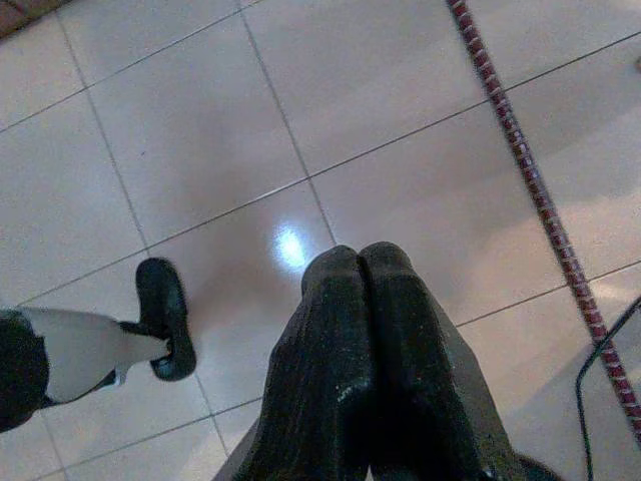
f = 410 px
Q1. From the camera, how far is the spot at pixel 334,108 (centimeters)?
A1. 63.4

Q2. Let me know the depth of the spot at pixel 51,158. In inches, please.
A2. 27.0

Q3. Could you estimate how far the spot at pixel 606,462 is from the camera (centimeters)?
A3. 57.5

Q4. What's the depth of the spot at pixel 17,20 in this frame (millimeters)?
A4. 682

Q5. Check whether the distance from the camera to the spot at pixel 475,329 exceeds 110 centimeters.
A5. nope

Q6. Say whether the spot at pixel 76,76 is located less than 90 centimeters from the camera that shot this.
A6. yep

